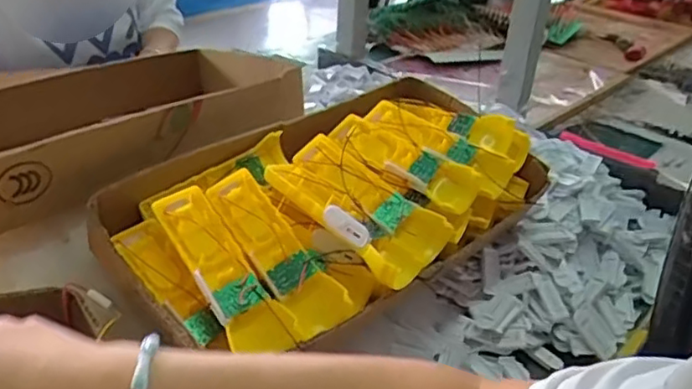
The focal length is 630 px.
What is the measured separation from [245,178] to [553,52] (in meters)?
1.333

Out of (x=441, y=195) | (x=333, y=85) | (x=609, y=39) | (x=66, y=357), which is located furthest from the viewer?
(x=609, y=39)

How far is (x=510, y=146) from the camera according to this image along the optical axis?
0.702 meters

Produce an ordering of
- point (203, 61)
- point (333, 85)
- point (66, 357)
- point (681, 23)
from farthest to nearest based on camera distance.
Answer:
1. point (681, 23)
2. point (333, 85)
3. point (203, 61)
4. point (66, 357)

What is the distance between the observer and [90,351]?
0.353 m

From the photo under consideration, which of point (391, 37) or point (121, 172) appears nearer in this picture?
point (121, 172)

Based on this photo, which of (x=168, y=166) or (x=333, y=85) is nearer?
(x=168, y=166)

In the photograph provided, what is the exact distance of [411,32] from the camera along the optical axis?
1.493 meters

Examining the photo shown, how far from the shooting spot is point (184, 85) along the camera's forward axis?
891 millimetres

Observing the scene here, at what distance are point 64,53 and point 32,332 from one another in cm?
99.9

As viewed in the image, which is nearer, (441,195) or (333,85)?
(441,195)

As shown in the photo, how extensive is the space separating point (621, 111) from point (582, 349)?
0.838m

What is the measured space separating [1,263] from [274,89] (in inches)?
13.53

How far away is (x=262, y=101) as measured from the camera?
2.463 feet

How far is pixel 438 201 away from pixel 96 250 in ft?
1.028

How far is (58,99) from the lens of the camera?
2.527 ft

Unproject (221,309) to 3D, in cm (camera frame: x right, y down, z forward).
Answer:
(-9.3, 8.6, 47.1)

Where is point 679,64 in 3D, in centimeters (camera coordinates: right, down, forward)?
(92.3, -35.8, 174.5)

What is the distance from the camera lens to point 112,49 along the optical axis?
1310mm

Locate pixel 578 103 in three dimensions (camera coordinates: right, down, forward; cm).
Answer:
(50.8, -19.9, 137.8)

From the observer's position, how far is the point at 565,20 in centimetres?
206.8

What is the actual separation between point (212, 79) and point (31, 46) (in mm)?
467

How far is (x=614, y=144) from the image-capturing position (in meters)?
1.176
